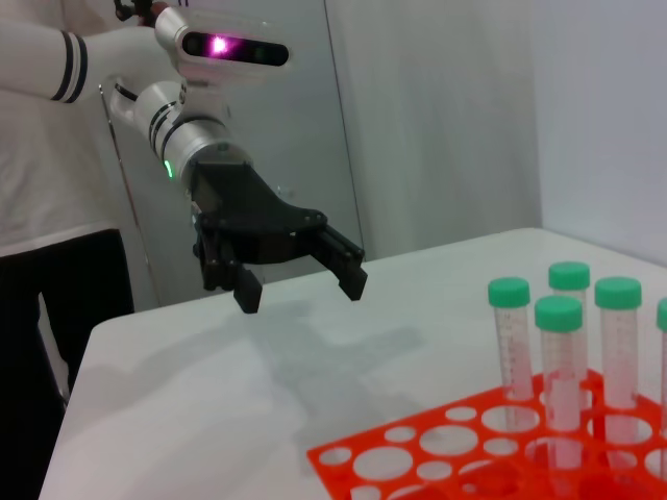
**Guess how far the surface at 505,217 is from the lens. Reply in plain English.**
From the lens, the surface at 505,217 is about 119.9 centimetres away.

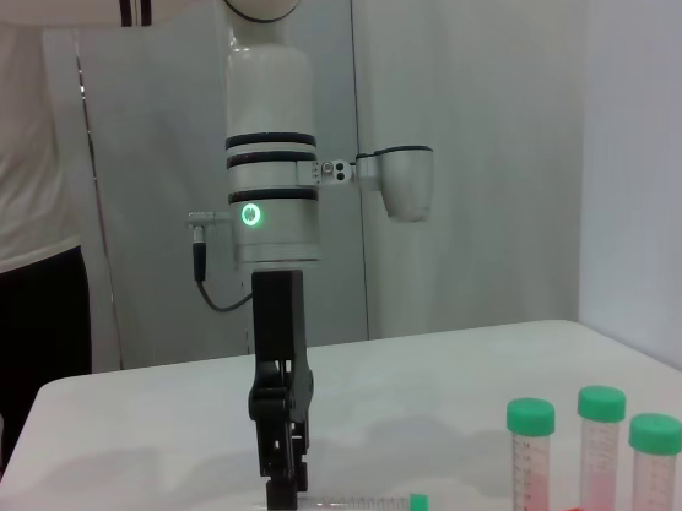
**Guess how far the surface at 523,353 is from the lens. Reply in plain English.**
From the lens, the surface at 523,353 is about 82.4 centimetres away.

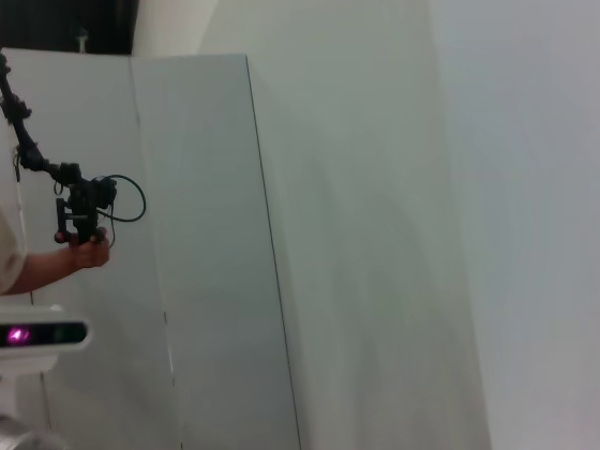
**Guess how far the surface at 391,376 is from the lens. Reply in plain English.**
From the lens, the surface at 391,376 is about 130.5 centimetres away.

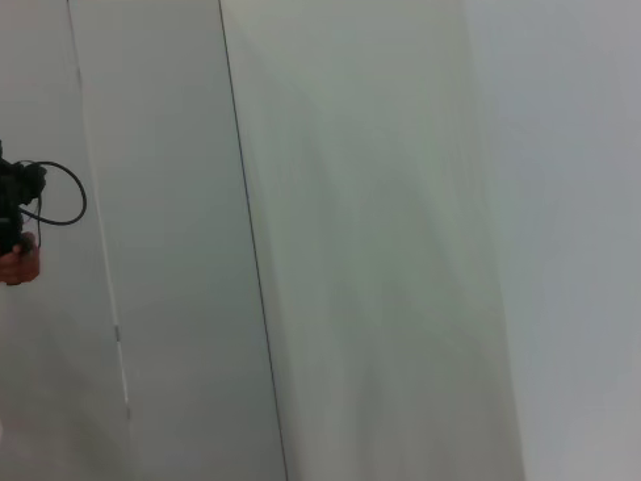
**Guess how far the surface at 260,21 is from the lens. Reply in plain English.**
From the lens, the surface at 260,21 is about 175.5 centimetres away.

